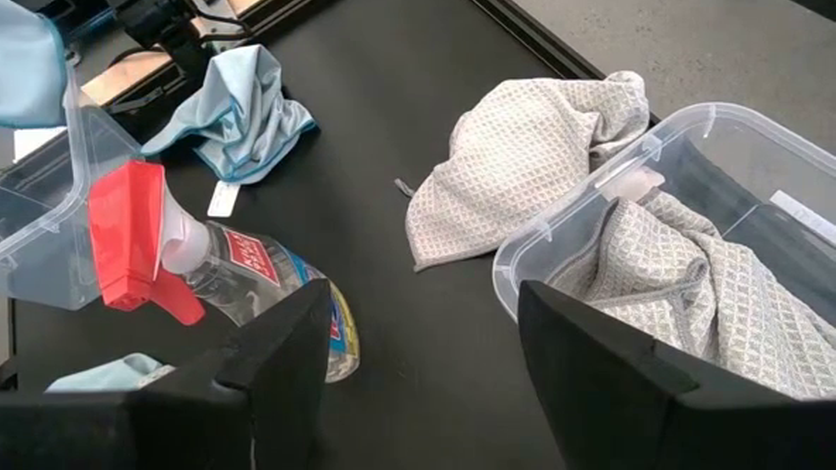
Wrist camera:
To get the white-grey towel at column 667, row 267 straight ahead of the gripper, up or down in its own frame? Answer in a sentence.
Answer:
To aim directly at the white-grey towel at column 667, row 267, the end effector must shift, in its own frame, down.
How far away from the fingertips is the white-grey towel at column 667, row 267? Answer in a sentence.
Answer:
From the fingertips, the distance to the white-grey towel at column 667, row 267 comes to 9.2 in.
